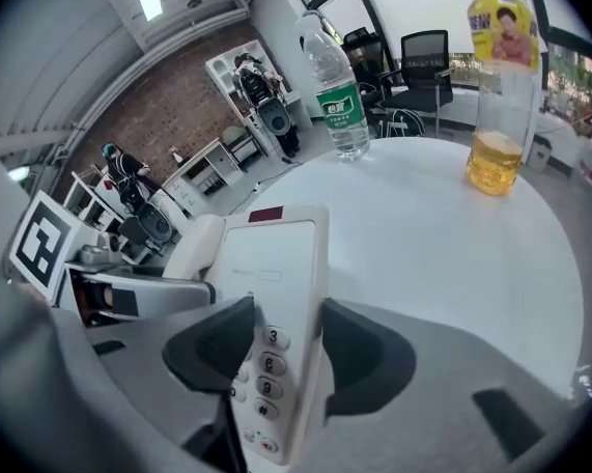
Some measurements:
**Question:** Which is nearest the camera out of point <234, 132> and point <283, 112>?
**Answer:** Pretty sure it's point <283, 112>.

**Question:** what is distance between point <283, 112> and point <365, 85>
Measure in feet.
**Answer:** About 3.3 feet.

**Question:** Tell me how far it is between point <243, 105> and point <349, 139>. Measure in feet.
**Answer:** My estimate is 10.0 feet.

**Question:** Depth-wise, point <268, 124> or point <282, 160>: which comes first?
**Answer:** That's point <268, 124>.

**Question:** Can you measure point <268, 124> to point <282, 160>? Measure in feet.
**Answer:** 2.0 feet

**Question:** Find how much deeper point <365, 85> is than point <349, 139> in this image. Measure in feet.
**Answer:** It's 3.4 feet deeper.

